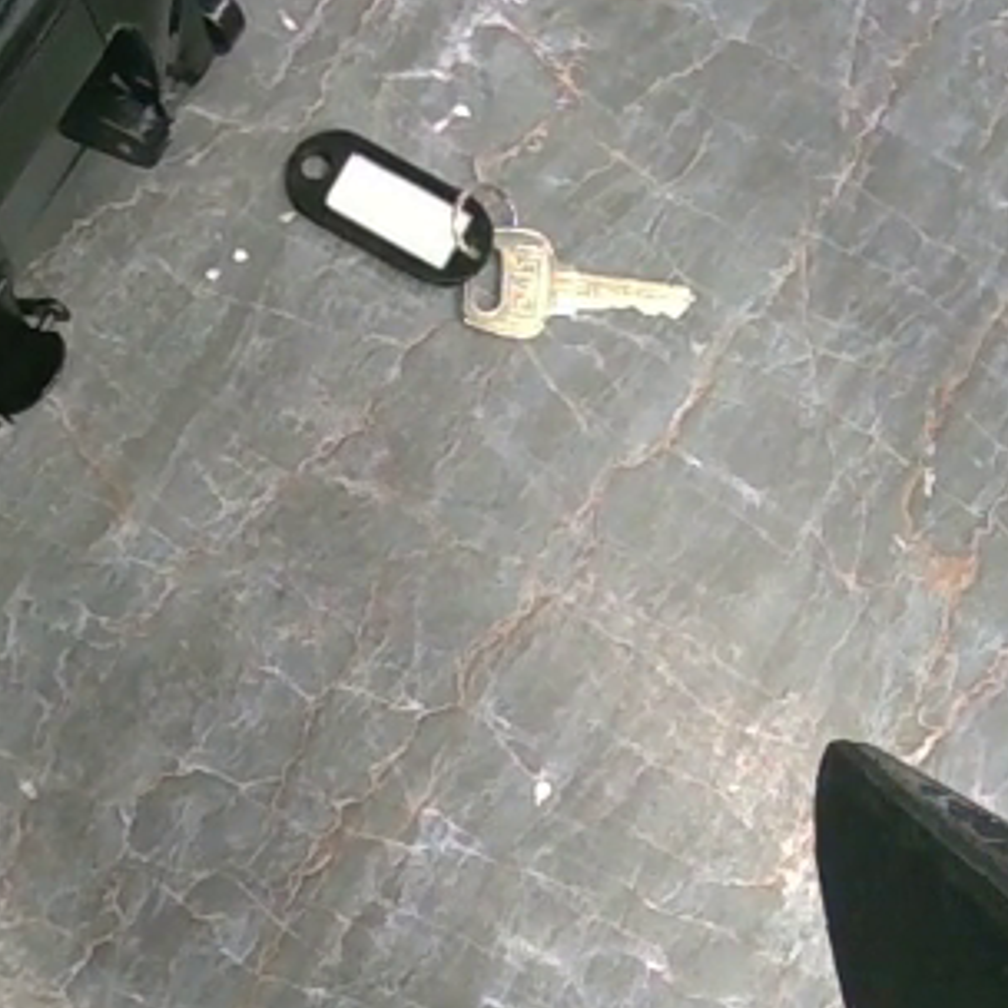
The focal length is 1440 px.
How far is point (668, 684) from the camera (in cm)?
31.2
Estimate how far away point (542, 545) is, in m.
0.31
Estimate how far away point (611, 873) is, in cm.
30.5
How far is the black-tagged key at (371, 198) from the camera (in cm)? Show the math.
Physical span ≈ 4.9 cm
Opposite edges: (293, 157), (489, 261)
Span in pixels = sqrt((489 - 293)^2 + (261 - 157)^2) = 222 px
Distance = focal length * physical span / span in pixels = 1440 * 4.9 / 222 = 31.8 cm
